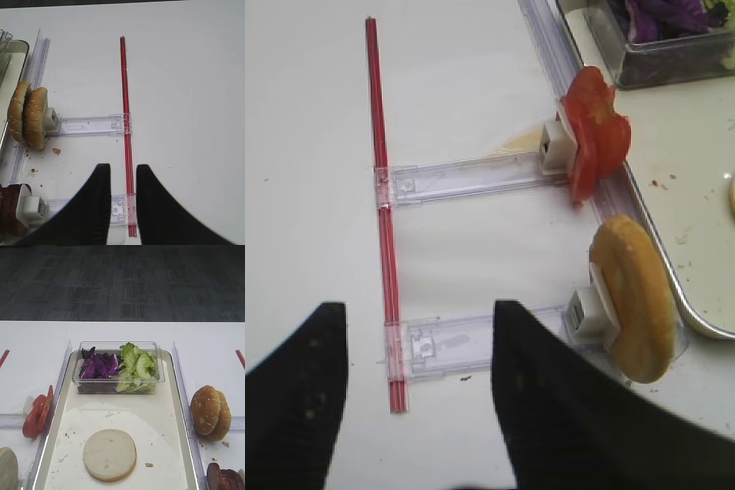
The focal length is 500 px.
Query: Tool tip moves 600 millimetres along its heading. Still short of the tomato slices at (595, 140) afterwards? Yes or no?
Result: No.
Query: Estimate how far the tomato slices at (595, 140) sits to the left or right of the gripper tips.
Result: Right 130 millimetres.
